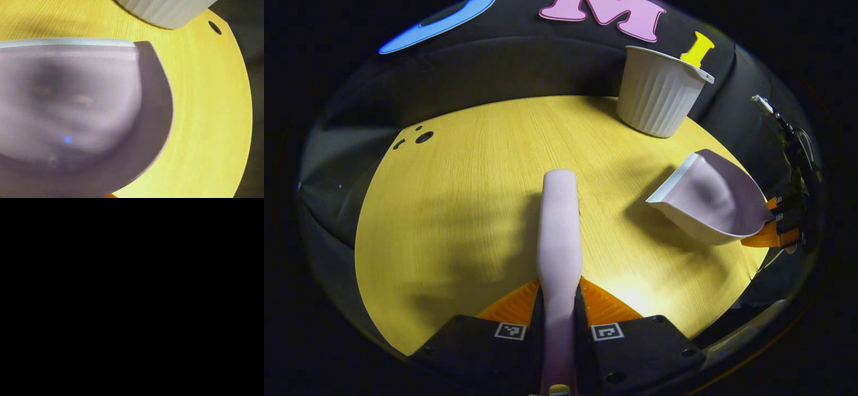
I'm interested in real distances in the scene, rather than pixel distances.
Between the spot at pixel [94, 21] and the spot at pixel [114, 15], the distance is 4.1 centimeters.
In the real scene, the spot at pixel [191, 113] and the spot at pixel [9, 106] are separated by 23.2 centimeters, point to point.
Judging by eye, the spot at pixel [9, 106] is 12.0 centimeters from the camera.
The spot at pixel [94, 21] is at a depth of 21.5 centimeters.
